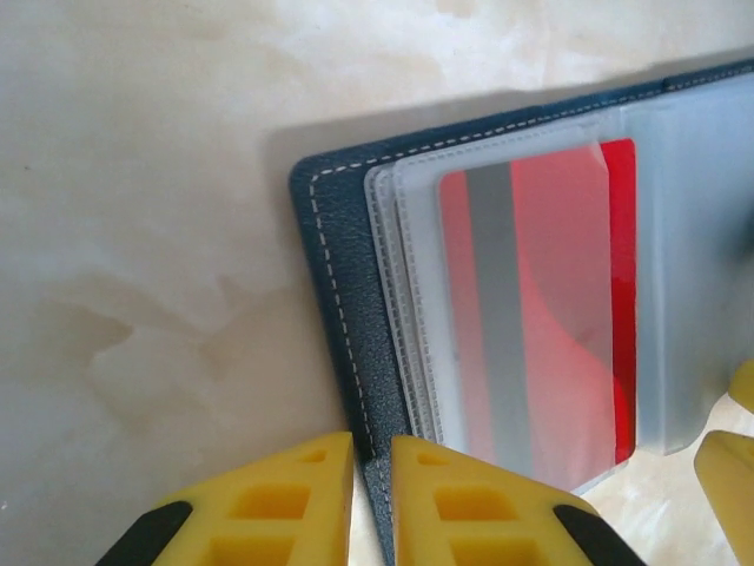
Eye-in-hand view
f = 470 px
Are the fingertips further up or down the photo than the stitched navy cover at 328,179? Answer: down
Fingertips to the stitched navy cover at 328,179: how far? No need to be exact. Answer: 6 centimeters
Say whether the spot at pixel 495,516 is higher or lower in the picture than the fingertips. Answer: lower
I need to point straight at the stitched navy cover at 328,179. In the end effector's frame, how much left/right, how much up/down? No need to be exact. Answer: left: 1 centimeter / up: 5 centimeters
